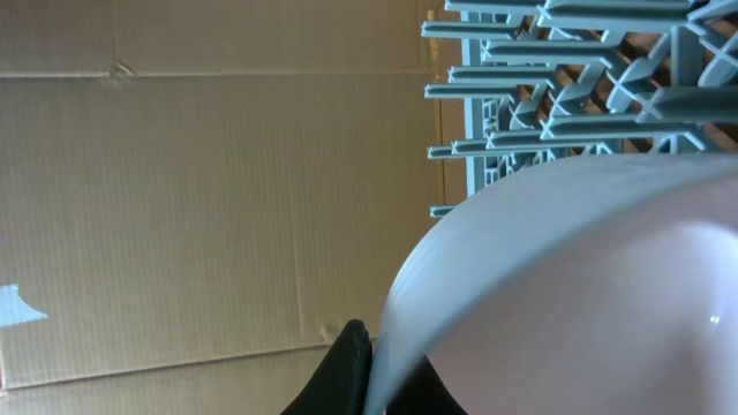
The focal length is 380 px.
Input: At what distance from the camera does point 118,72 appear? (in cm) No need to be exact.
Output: About 46 cm from the camera.
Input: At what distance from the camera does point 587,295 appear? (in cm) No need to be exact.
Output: About 12 cm from the camera.
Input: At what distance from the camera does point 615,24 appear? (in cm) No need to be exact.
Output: About 18 cm from the camera.
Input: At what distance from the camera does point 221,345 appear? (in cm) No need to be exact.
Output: About 51 cm from the camera.
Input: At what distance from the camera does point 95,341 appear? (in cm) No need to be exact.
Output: About 48 cm from the camera.
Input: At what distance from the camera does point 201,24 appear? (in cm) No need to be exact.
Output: About 48 cm from the camera.
